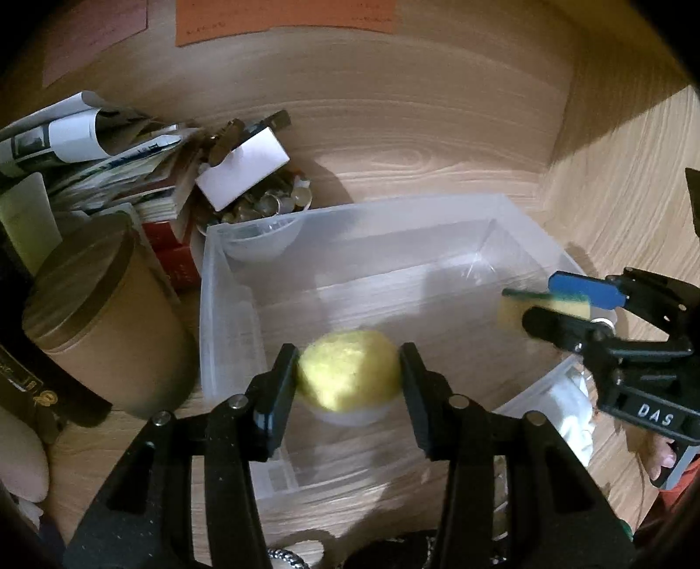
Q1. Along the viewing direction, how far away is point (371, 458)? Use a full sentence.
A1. From where the picture was taken, point (371, 458) is about 13.7 centimetres away.

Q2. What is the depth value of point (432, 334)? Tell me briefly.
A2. The camera is separated from point (432, 334) by 20.3 centimetres.

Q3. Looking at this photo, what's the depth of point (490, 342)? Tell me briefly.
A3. Measured from the camera, point (490, 342) is 19.8 centimetres away.

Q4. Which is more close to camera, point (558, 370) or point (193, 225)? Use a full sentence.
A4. Of point (558, 370) and point (193, 225), nearest the camera position is point (558, 370).

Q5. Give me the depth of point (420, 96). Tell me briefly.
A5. The camera depth at point (420, 96) is 23.6 centimetres.

